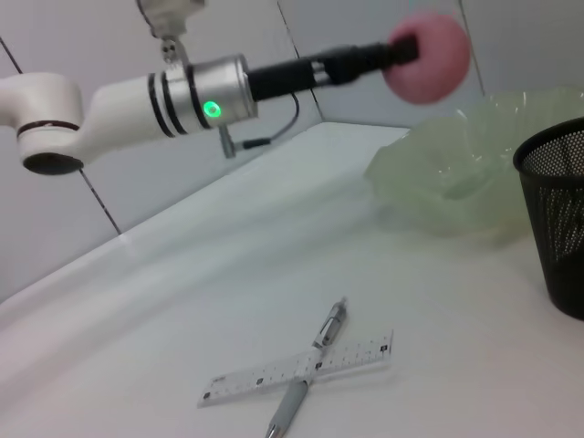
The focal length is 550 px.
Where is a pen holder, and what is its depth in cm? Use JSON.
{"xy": [557, 220], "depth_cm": 32.5}
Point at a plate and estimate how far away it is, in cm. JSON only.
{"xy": [456, 178], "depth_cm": 57.8}
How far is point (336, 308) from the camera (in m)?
0.452
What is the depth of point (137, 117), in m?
0.462
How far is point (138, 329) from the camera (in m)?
0.572
